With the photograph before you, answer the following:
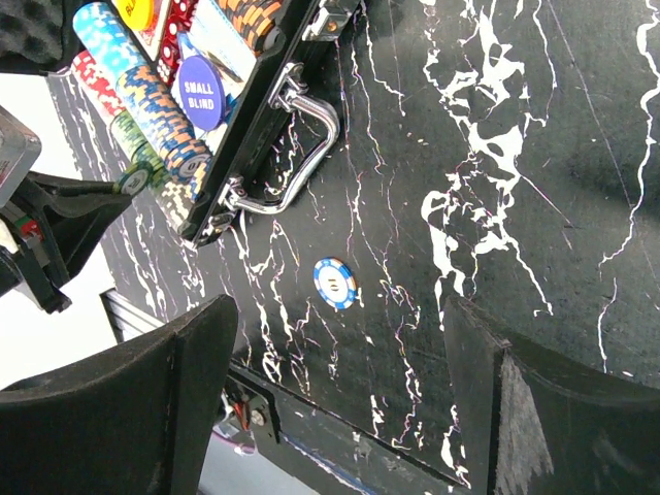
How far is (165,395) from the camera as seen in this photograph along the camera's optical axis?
9.7cm

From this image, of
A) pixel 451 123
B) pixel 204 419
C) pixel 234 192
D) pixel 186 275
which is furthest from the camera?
pixel 186 275

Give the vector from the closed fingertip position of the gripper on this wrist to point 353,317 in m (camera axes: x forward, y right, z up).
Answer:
(0.183, 0.015, -0.033)

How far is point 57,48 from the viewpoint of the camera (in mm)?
415

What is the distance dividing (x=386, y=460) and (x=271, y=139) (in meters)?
0.27

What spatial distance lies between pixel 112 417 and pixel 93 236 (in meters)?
0.29

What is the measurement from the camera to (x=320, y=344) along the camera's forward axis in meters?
0.37

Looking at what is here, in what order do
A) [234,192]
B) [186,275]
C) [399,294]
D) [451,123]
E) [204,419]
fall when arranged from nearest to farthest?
[204,419] → [451,123] → [399,294] → [234,192] → [186,275]

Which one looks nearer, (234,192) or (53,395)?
(53,395)

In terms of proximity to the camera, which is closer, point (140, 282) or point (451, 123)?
point (451, 123)

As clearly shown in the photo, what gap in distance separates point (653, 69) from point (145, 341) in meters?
0.19

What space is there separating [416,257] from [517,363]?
0.622 feet

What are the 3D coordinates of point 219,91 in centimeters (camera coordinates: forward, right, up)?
(28.5, -6.9, 9.8)

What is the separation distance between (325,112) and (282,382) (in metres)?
0.28

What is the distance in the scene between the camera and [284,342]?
41.4 cm

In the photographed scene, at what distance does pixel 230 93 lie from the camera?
0.933ft

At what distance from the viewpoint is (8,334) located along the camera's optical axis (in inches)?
25.80

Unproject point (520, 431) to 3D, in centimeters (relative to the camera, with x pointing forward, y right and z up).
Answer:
(7.6, 3.3, -3.2)

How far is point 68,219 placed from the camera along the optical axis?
294mm

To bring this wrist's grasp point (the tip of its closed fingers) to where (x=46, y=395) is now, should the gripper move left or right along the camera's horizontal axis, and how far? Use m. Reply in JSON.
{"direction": "left", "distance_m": 0.044}

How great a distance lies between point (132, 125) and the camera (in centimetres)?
38.3

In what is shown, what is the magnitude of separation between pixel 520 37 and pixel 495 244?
99mm

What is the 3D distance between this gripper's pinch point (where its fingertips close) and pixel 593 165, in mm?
129

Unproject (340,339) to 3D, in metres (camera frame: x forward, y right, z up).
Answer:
(0.352, 0.009, -0.073)

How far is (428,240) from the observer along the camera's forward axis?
260 mm

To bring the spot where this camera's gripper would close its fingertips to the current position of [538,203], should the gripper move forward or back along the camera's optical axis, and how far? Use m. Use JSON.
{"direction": "forward", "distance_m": 0.058}

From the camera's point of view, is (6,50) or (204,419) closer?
(204,419)
